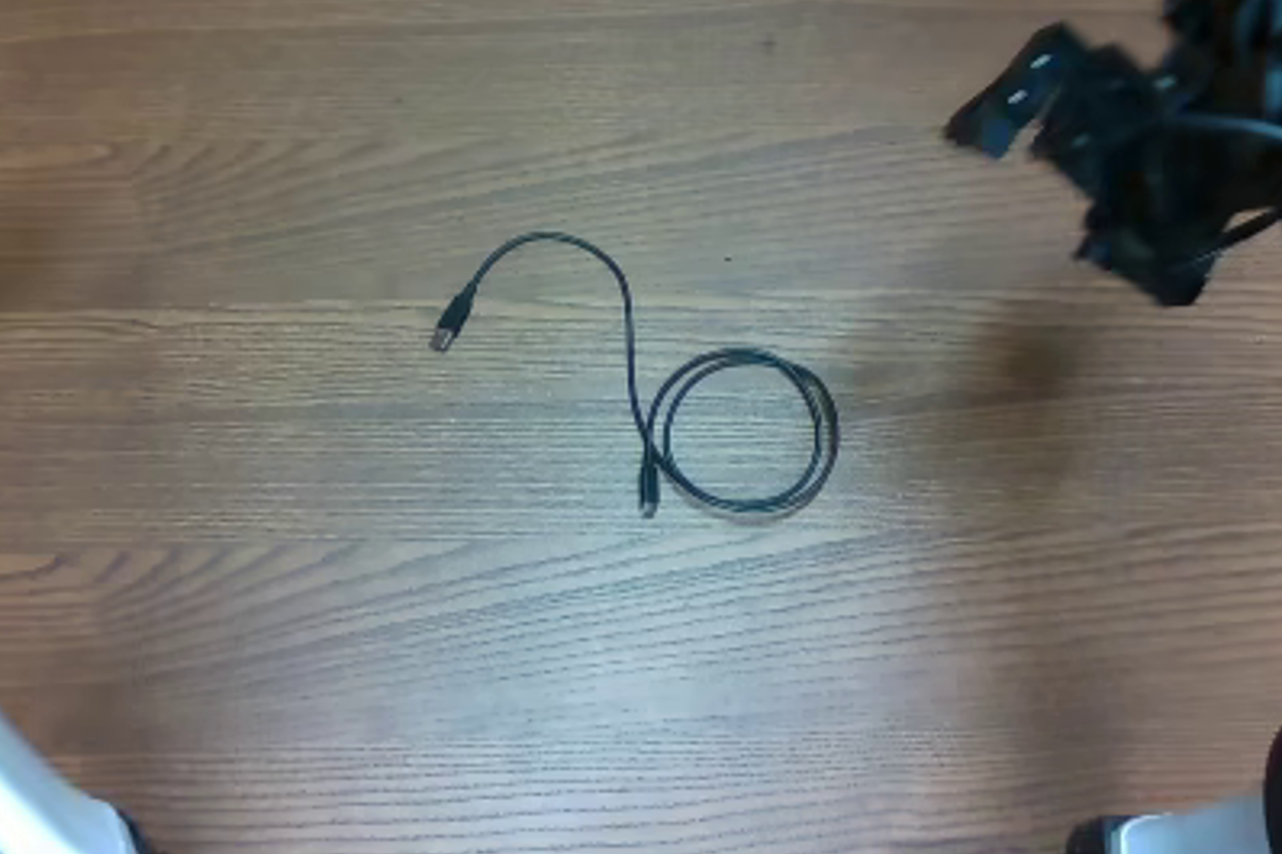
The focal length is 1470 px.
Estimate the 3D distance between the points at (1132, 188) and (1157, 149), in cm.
2.6
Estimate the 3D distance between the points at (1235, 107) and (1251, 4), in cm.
7.0
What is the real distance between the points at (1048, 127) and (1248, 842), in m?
0.31
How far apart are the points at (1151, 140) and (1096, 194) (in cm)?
3.9
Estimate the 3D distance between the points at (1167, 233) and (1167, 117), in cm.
7.0
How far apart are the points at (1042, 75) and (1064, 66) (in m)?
0.01
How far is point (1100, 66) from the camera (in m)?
0.68
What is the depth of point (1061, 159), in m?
0.67
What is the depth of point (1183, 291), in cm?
71.3
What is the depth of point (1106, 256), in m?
0.76
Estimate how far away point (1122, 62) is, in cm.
68.0
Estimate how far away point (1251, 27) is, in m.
0.59
